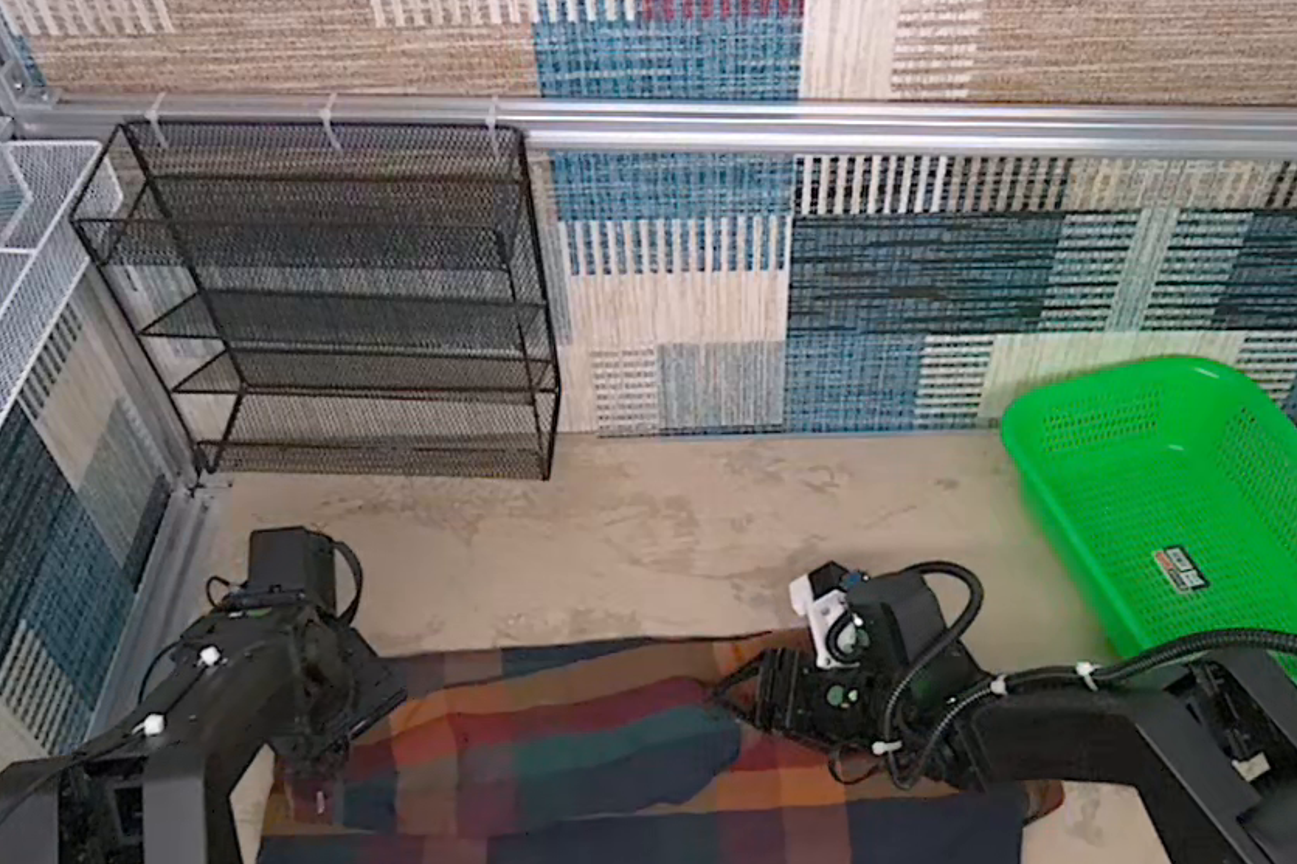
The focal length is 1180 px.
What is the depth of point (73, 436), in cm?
106.1
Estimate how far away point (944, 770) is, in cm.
79.1
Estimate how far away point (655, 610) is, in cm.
110.8
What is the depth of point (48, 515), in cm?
102.2
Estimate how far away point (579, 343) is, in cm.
118.6
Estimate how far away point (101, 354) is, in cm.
111.9
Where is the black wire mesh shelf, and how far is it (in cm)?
(307, 297), 112.8 cm
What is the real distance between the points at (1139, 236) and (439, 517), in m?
0.728
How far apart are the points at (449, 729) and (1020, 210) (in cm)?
69.0
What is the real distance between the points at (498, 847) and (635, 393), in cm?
50.3
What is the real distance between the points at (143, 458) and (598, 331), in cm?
48.5
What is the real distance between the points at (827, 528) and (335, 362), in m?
0.521
